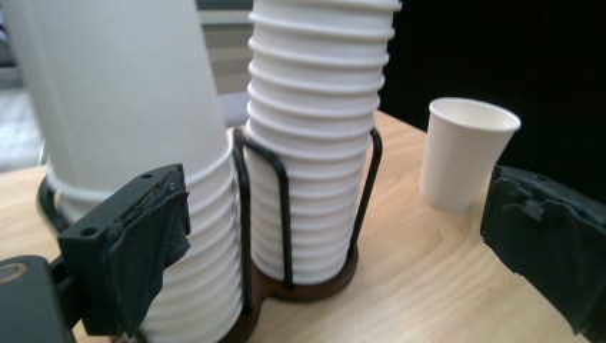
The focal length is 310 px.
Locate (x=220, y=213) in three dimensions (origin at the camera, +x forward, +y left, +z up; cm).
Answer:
(16.2, 4.3, -2.2)

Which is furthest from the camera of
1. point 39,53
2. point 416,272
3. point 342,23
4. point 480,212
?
point 480,212

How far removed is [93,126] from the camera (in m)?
0.117

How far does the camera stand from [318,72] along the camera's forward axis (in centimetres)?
16.4

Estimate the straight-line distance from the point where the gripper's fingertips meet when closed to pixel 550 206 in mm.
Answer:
64

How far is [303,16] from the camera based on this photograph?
15.2 centimetres

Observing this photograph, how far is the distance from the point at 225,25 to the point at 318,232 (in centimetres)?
153.1

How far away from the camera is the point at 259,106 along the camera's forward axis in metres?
0.190

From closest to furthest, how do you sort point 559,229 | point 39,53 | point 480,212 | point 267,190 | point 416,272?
point 559,229, point 39,53, point 267,190, point 416,272, point 480,212

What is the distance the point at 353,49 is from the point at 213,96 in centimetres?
7.6

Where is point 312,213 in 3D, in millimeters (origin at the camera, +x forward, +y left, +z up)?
(209, -6, -28)

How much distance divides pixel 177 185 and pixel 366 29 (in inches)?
4.89

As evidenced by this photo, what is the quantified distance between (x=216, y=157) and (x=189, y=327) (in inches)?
4.18

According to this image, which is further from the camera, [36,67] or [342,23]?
[342,23]

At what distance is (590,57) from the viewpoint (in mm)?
627

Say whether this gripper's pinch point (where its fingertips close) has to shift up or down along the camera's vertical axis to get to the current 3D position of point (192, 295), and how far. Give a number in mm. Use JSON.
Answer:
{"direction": "down", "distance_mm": 61}

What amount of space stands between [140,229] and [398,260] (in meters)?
0.263

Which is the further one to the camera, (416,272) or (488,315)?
(416,272)

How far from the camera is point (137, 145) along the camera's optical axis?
123 mm

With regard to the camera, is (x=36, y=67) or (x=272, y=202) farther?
(x=272, y=202)

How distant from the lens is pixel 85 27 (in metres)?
0.102

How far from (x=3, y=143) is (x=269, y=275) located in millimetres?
2214

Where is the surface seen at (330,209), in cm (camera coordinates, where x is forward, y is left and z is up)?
(21.3, -1.9, -2.6)

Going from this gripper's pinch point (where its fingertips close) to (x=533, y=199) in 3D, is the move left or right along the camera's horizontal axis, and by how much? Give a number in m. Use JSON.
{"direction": "right", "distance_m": 0.048}

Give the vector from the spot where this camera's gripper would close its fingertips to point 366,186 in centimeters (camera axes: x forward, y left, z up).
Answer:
(12.8, -4.0, -0.4)

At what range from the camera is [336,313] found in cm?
24.1

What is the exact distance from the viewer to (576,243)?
0.067m
